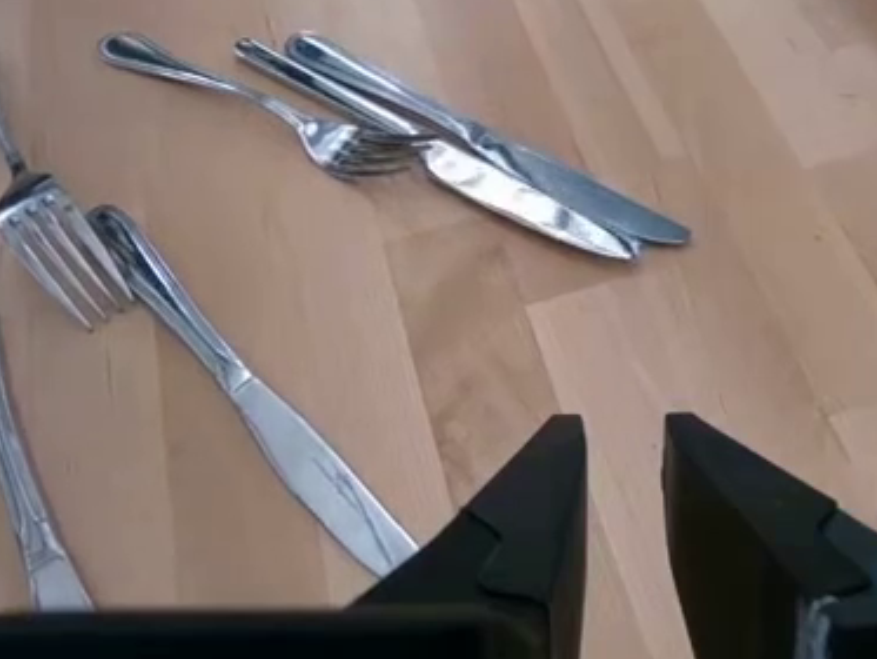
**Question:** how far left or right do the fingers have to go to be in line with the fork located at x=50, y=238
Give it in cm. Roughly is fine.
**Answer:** 21 cm left

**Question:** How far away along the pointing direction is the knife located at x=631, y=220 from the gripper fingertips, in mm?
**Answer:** 223 mm

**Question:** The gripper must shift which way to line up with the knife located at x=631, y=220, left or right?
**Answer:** right

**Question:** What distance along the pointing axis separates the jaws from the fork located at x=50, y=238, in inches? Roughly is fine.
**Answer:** 8 in

